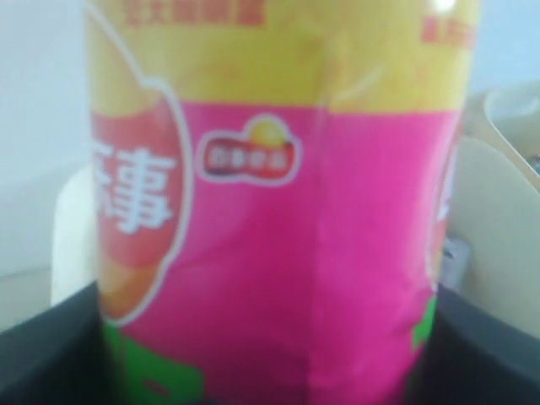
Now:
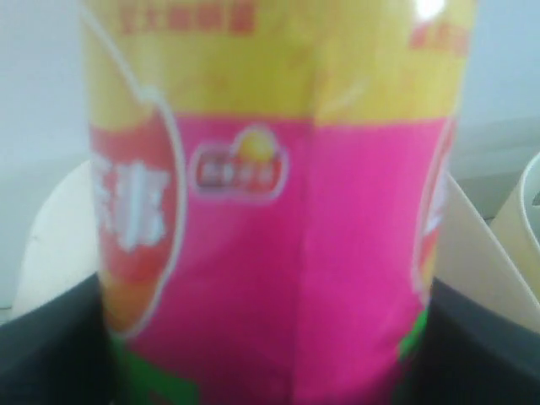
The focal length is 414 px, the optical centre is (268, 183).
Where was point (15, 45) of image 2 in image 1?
[47, 116]
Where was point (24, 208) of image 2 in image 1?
[43, 205]
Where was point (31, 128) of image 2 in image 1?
[52, 157]
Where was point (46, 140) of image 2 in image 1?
[60, 163]
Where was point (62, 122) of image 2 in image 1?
[69, 153]
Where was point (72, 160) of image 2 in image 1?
[74, 174]
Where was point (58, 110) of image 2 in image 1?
[67, 147]
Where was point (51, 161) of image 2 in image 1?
[62, 175]
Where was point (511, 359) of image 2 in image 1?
on the gripper
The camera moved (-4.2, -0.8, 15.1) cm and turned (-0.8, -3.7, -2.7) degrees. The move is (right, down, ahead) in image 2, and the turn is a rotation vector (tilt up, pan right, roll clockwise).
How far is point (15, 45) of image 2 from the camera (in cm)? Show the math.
Same point in image 1: (47, 116)
Lens distortion: small
With the camera's turn undone = (47, 116) rotated by (0.8, 3.7, 2.7) degrees = (83, 103)
Shift in x = 83 - 15 = 68 px
Pixels from centre = 83 - 268 = -185 px
Depth = (focal length × move right - pixels from centre × move ahead) / shift = (414 × (-4.2) - (-185) × 15.1) / 68 = (-1738.8 - (-2793.5)) / 68 = 1054.7 / 68 = 15.5 cm
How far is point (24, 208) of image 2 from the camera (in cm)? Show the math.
Same point in image 1: (43, 205)
Lens distortion: small
With the camera's turn undone = (43, 205) rotated by (0.8, 3.7, 2.7) degrees = (76, 189)
Shift in x = 76 - 24 = 52 px
Pixels from centre = 76 - 268 = -192 px
Depth = (focal length × move right - pixels from centre × move ahead) / shift = (414 × (-4.2) - (-192) × 15.1) / 52 = (-1738.8 - (-2899.2)) / 52 = 1160.4 / 52 = 22.3 cm
